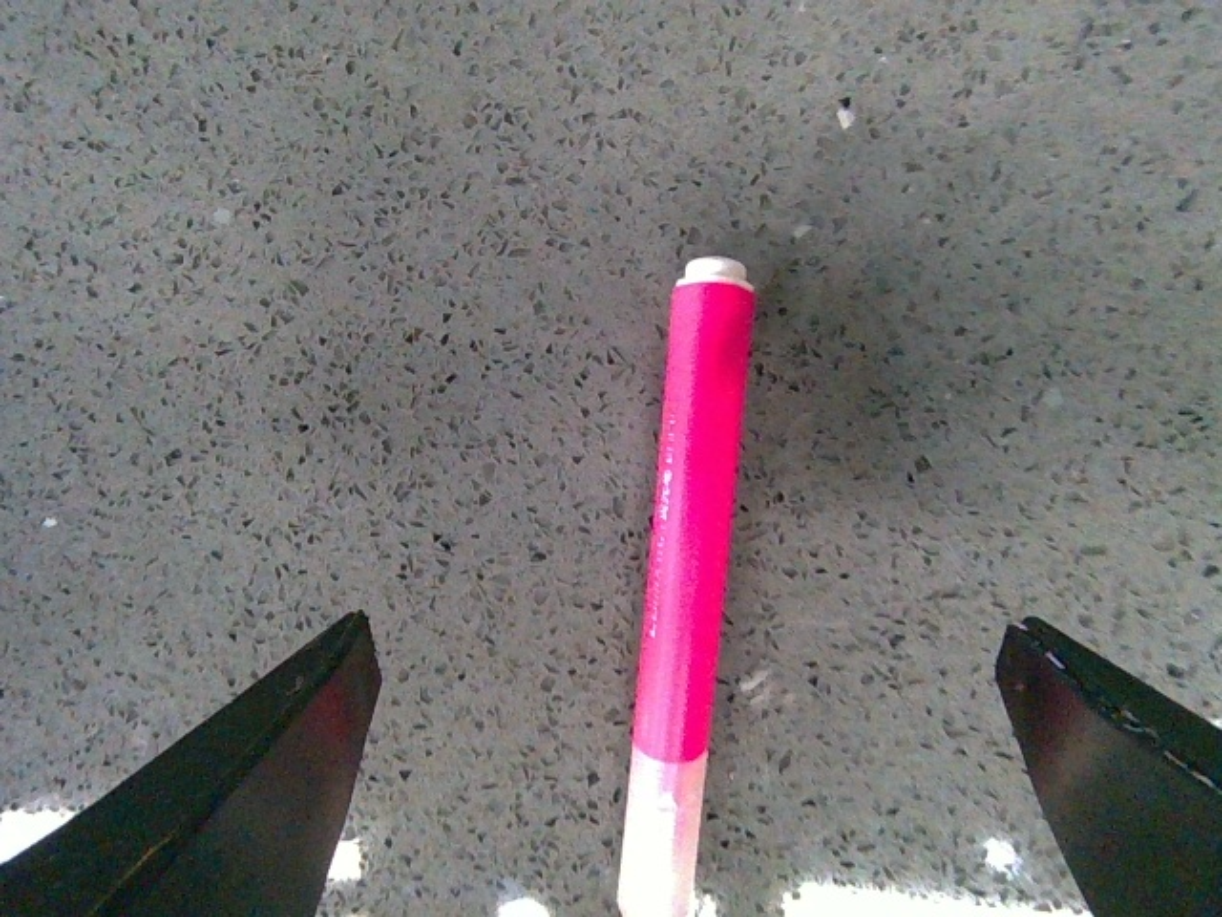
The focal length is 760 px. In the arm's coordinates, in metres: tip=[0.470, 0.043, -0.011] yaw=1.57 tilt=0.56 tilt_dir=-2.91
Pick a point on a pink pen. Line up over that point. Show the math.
Pink pen: pixel (715, 297)
Going straight down, the gripper lands at: (685, 593)
Gap right in the picture ≈ 0.005 m
Gap up in the picture ≈ 0.054 m
Picture right, in the arm's axes = (cos(yaw), sin(yaw)) = (cos(1.57), sin(1.57)) = (0.001, 1.000)
Picture up, in the arm's axes = (-sin(yaw), cos(yaw)) = (-1.000, 0.001)
Move = gap right × picture right + gap up × picture up = 0.005 × (0.001, 1.000) + 0.054 × (-1.000, 0.001) = (-0.054, 0.005) m
Target = tip + move = (0.470, 0.043) + (-0.054, 0.005) = (0.416, 0.048) m
Distance to move = √((-0.054)² + 0.005²) = 0.054 m
Lined up before the move (within 0.02 m)? 0.054 ≥ 0.02, so no
